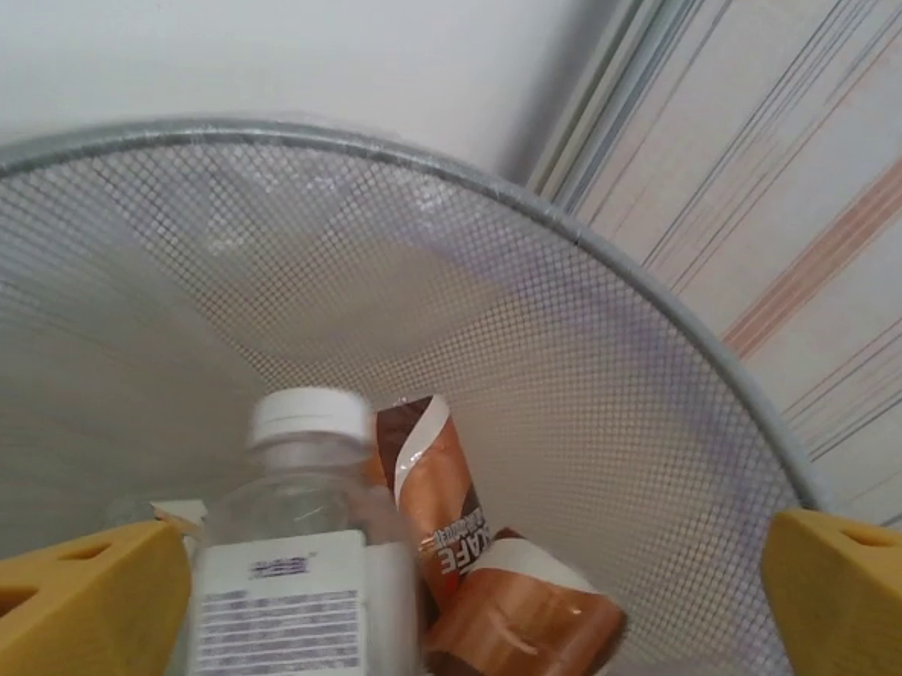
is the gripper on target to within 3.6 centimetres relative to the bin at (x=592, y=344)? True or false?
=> false
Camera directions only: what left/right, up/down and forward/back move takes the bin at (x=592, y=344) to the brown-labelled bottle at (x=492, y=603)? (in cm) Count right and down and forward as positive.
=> -4.1, +8.8, -3.2
